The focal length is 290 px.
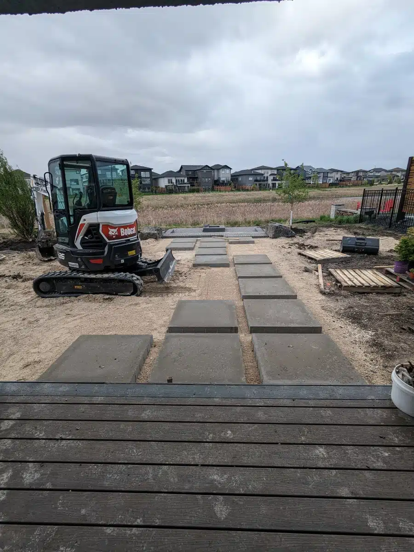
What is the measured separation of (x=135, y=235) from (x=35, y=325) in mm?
2623

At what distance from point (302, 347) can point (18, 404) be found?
298cm

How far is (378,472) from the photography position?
1608mm

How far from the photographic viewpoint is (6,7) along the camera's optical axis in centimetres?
161

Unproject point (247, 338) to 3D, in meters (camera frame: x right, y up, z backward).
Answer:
(0.59, -0.92, -4.23)

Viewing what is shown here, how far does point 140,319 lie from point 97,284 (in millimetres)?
1683

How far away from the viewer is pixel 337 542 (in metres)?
1.30

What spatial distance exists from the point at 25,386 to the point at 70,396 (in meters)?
0.46

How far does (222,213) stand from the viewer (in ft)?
59.0

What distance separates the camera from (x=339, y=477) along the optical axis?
158 cm

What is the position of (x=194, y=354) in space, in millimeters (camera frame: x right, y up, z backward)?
(-148, -955, -3508)

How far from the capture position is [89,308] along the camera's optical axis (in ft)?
18.2

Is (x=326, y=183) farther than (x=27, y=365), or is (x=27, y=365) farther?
(x=326, y=183)

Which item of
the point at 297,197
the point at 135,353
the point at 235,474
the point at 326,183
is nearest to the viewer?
the point at 235,474

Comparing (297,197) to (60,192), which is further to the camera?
(297,197)

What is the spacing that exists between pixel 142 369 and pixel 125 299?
269 cm

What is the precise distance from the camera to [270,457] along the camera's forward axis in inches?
67.1

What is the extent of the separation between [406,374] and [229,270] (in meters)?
5.95

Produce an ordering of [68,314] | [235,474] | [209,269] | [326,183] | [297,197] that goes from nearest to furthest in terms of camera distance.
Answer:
[235,474] → [68,314] → [209,269] → [297,197] → [326,183]

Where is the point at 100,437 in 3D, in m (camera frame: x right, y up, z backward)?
(-0.69, -1.04, -1.87)

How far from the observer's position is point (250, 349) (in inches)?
154

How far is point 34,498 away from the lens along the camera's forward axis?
59.0 inches

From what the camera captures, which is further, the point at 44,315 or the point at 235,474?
the point at 44,315
